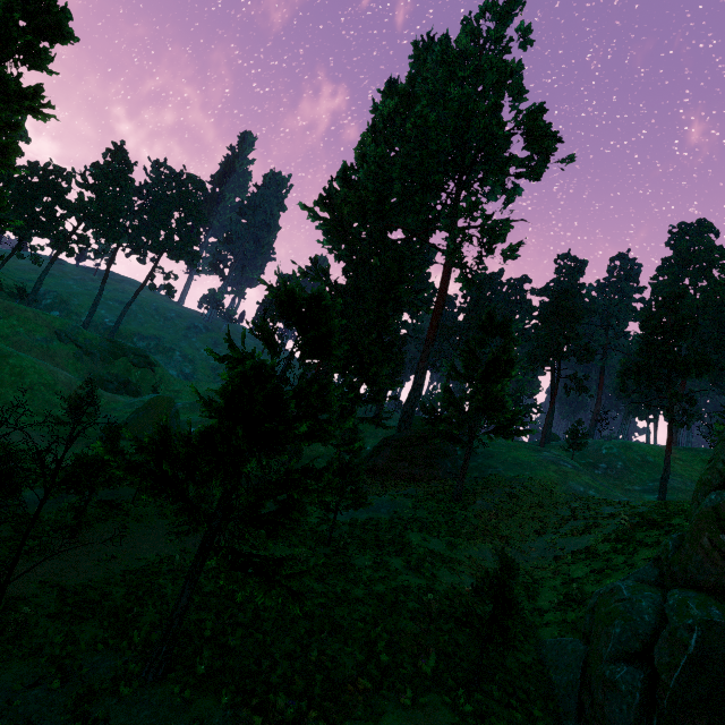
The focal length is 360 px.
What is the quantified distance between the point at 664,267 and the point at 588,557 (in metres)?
70.0

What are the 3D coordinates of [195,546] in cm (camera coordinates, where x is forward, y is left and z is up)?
(1962, 905, -997)

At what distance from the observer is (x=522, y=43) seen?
43688mm

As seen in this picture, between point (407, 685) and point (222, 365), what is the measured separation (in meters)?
76.6

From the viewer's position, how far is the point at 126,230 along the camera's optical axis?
64375 mm

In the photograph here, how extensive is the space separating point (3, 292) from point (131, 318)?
65.3ft

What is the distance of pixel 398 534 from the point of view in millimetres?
21281

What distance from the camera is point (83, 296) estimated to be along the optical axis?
248ft

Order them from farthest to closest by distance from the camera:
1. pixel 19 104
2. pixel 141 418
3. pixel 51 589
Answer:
pixel 141 418 > pixel 19 104 > pixel 51 589

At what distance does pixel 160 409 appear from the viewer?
1510 inches

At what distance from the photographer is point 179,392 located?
6431cm

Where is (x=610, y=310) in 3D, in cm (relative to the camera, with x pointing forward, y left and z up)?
(7025, -4797, 999)

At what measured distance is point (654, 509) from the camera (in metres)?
22.8

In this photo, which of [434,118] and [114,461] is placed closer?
[114,461]

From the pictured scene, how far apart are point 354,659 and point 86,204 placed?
6876cm

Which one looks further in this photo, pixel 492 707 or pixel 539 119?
pixel 539 119

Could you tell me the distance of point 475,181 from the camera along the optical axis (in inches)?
1676

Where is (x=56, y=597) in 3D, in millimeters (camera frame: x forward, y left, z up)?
(13484, 11399, -8744)

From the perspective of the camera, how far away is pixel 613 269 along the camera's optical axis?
78.0m

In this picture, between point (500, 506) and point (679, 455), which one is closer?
point (500, 506)

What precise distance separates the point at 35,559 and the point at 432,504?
2278 centimetres

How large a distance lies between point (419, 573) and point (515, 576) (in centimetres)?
726

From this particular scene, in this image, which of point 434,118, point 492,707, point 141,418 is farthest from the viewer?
point 141,418
